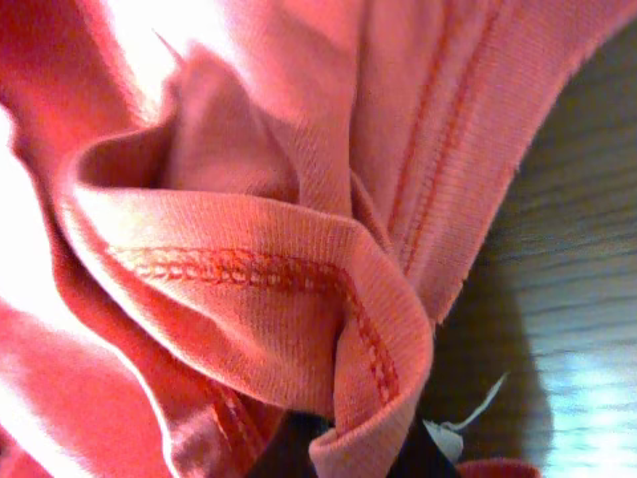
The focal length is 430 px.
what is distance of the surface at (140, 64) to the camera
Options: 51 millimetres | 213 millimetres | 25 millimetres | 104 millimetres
104 millimetres
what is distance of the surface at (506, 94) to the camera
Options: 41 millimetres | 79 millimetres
79 millimetres
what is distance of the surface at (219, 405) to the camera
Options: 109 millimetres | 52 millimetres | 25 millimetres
109 millimetres
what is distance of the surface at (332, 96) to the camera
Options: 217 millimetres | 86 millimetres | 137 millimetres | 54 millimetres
86 millimetres
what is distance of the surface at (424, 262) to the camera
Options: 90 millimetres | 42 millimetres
90 millimetres
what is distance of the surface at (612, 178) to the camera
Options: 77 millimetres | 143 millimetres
77 millimetres
